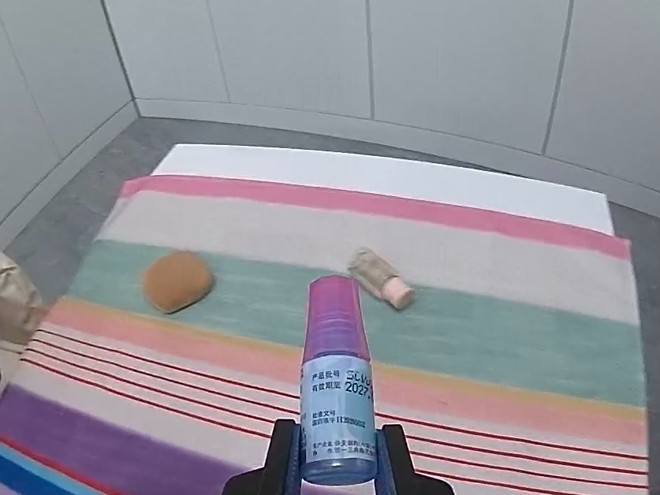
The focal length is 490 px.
The arm nudges the sponge directly toward the small bottle at column 382, row 277. In which image direction does the sponge move, left or right? Format: JSON -> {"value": "right"}
If you counted objects on each side of the photo's vertical midline, which side's count, left or right, would include the sponge? Format: JSON -> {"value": "left"}
Using a depth slice that isolates whichever of the purple cap at column 337, row 319 and the sponge is nearer, would the slice contain the sponge? Format: JSON -> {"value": "no"}
